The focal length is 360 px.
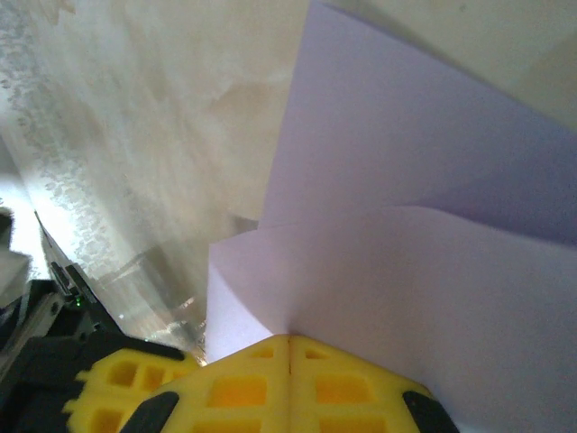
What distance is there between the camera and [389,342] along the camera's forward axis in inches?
2.63

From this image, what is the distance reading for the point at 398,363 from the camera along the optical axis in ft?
0.220

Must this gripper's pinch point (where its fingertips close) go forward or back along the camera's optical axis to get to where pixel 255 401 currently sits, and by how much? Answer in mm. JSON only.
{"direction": "back", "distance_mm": 21}

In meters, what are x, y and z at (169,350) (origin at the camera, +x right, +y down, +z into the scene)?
(-0.052, 0.056, 0.153)

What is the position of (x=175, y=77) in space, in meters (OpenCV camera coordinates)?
(-0.028, -0.035, 0.087)

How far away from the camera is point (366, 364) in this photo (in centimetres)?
7.4

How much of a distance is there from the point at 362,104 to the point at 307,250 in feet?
0.110

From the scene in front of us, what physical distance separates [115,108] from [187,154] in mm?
49

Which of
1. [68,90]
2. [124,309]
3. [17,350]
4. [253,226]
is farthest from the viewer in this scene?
[124,309]

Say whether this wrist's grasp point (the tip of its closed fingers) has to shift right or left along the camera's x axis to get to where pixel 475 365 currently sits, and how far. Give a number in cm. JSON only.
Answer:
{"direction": "right", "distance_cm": 2.8}

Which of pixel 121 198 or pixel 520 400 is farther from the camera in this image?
pixel 121 198

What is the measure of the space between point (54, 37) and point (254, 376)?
0.529 feet

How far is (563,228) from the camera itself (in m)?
0.038

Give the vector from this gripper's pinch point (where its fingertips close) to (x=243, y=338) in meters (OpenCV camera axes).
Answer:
(-0.016, 0.005, 0.027)

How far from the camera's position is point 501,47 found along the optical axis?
0.036 m

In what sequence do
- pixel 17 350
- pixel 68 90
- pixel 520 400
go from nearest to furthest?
1. pixel 520 400
2. pixel 17 350
3. pixel 68 90

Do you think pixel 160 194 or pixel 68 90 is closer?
pixel 160 194

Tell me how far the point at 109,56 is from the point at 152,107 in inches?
1.07

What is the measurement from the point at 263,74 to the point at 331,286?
0.043 metres

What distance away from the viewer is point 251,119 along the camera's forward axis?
0.234 ft

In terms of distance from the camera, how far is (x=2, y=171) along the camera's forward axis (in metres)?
0.583

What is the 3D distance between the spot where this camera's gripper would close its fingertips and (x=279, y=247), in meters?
0.031

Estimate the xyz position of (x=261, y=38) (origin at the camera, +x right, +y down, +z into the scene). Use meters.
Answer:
(-0.005, -0.031, 0.060)

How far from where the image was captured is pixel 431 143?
46 millimetres

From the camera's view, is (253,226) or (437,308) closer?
(437,308)

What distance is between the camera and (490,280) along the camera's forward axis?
47 mm

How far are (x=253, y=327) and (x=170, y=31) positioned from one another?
0.084 metres
